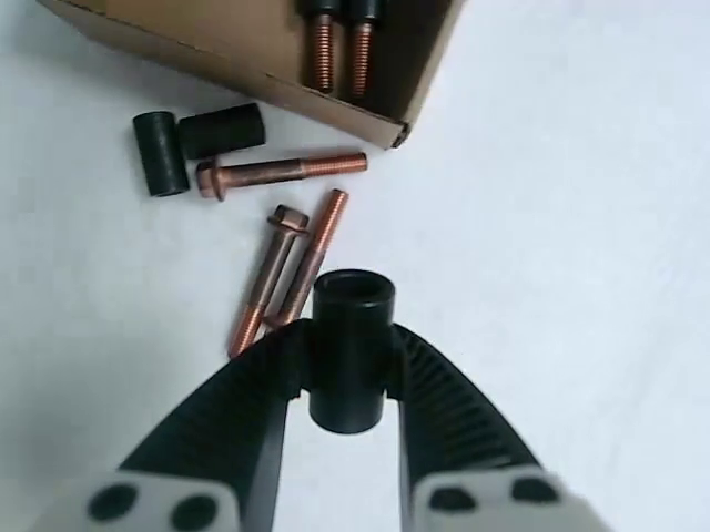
Depth to the spot at (46, 162), please.

0.219 m.

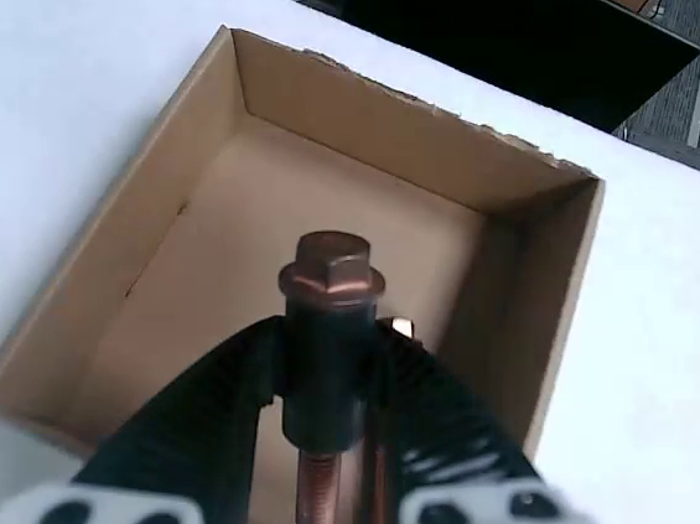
Depth to the spot at (435, 476), please.

0.084 m.

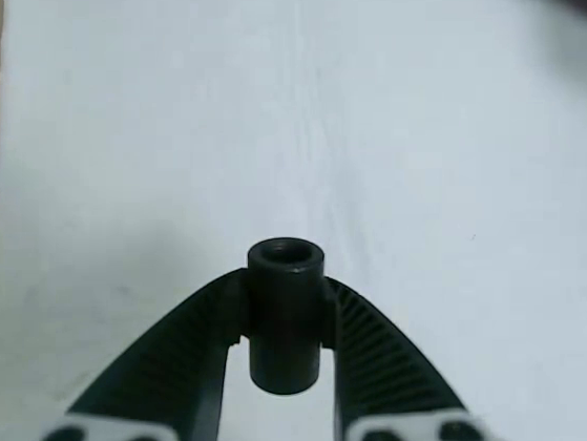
Depth to the spot at (161, 386), please.

0.090 m.

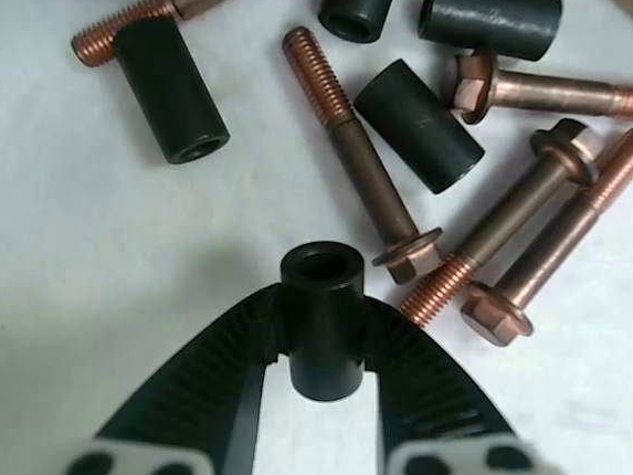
Depth to the spot at (460, 457), please.

0.079 m.

